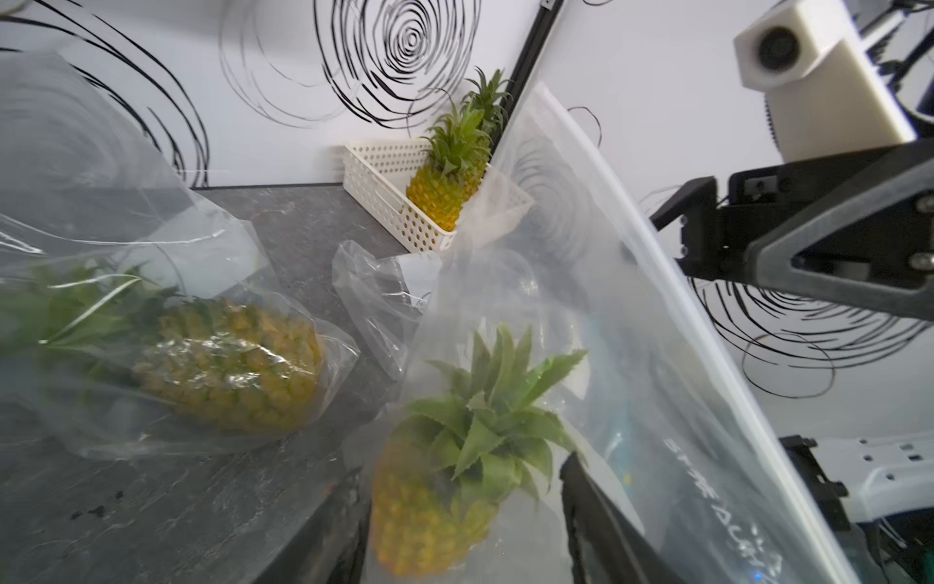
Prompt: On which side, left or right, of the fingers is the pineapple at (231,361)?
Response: left

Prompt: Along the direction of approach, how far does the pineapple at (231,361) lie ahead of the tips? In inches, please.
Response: 5.0 in

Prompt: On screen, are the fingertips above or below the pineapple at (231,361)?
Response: below

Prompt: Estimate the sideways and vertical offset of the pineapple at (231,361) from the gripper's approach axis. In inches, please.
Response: left: 6.5 in and down: 2.2 in

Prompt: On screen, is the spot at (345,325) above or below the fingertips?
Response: above

